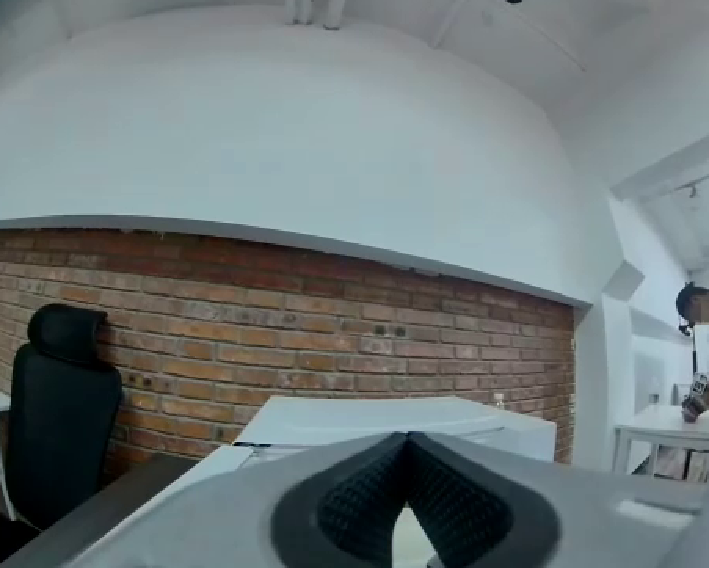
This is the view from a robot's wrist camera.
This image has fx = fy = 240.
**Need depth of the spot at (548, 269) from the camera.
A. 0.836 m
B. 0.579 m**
A

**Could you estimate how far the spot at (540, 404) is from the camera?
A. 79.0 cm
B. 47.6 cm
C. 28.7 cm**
A

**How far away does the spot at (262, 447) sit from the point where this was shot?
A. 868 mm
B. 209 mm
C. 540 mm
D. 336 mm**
B

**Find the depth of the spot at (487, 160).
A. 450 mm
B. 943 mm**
B

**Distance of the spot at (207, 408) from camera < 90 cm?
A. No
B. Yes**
B

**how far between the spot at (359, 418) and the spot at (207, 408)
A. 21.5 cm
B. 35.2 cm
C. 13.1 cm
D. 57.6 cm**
D

